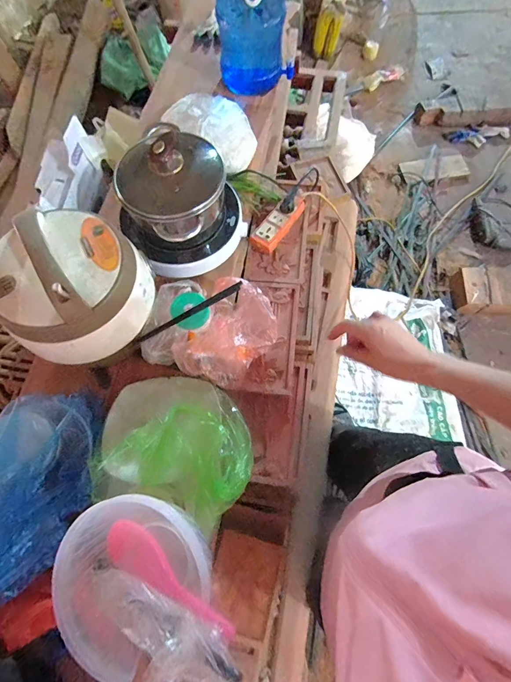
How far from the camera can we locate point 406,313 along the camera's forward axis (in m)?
1.46

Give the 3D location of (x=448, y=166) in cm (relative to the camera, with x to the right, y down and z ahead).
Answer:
(100.7, -90.8, 183.2)

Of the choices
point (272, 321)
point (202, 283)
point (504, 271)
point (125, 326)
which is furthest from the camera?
point (504, 271)

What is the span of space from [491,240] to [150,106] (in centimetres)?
157.2

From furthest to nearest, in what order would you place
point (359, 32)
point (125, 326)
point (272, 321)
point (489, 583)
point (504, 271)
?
point (359, 32)
point (504, 271)
point (272, 321)
point (125, 326)
point (489, 583)

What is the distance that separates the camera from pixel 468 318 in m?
1.50

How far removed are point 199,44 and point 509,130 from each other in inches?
65.65

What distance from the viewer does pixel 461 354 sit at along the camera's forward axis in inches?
57.45

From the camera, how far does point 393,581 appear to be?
0.859 feet

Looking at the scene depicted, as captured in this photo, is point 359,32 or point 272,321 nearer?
point 272,321

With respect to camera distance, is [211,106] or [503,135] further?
[503,135]

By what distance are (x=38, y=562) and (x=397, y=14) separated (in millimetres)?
2916

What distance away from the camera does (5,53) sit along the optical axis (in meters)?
1.88

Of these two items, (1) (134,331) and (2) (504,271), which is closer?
(1) (134,331)

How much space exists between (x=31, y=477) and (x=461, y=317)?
1582 millimetres

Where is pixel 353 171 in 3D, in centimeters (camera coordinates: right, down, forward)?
(47.8, -82.9, 172.0)

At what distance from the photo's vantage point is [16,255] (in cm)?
54.6

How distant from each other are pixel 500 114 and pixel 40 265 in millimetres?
2308

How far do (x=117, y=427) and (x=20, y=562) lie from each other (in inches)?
8.72

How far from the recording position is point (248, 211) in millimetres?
846

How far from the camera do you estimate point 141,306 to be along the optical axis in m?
0.62

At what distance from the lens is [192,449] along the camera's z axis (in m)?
0.60

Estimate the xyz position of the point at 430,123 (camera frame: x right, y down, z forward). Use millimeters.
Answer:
(928, -1151, 1862)
